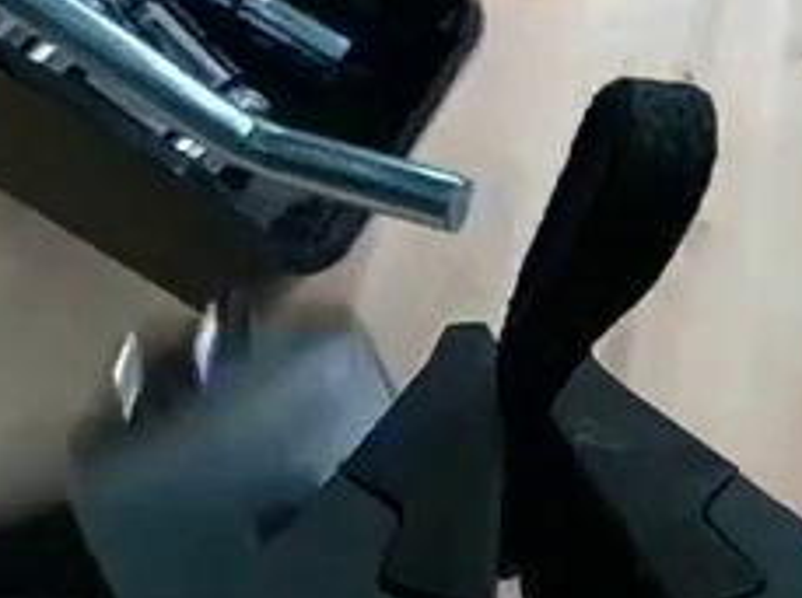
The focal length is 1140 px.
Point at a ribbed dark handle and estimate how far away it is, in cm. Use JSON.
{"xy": [639, 166], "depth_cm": 7.9}
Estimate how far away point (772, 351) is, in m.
0.38
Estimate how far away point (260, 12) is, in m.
0.31
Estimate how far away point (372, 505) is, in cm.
6.9
